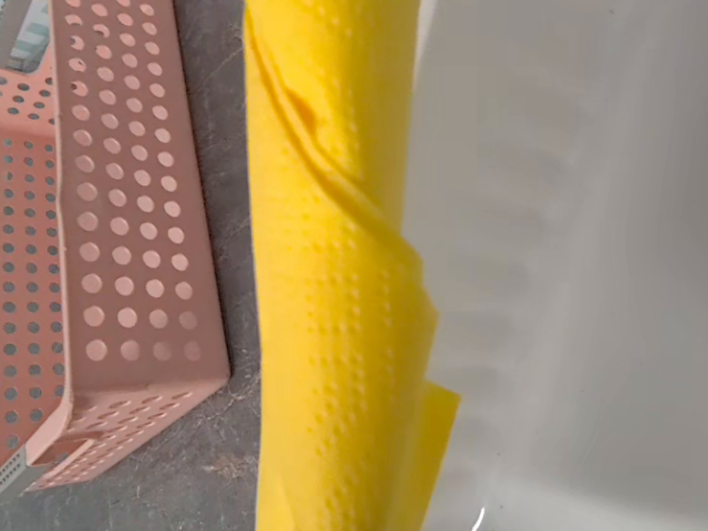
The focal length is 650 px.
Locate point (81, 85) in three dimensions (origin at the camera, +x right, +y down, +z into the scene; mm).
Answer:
(-141, -88, 325)

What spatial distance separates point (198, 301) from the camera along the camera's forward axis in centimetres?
32.2

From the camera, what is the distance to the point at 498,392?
0.659 ft

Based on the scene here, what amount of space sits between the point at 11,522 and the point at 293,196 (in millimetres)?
652

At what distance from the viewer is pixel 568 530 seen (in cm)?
18.3

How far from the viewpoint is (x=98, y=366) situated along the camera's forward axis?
0.274 m

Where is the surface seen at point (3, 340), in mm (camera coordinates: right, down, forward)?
(-245, 48, 448)

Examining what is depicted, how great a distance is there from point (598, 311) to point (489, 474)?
59 mm

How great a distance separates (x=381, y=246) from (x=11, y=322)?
1.516 feet

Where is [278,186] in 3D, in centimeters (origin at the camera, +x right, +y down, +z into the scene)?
(-0.8, -0.8, 7.1)

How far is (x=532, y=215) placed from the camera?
7.71 inches

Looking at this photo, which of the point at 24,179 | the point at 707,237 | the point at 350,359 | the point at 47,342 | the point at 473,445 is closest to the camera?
the point at 350,359

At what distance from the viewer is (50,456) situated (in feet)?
0.980

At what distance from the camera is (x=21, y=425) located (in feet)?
1.426

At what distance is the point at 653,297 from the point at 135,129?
269mm

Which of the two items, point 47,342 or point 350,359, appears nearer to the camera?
point 350,359

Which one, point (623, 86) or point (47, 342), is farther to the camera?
point (47, 342)

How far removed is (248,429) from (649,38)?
0.231 m

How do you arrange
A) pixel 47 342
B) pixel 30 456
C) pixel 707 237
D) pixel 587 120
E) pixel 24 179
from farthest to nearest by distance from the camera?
pixel 24 179
pixel 47 342
pixel 30 456
pixel 587 120
pixel 707 237

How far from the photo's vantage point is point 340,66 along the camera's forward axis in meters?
0.066

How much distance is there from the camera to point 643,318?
17.0cm

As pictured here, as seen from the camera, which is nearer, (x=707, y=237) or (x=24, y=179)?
(x=707, y=237)

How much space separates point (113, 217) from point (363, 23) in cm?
26.7
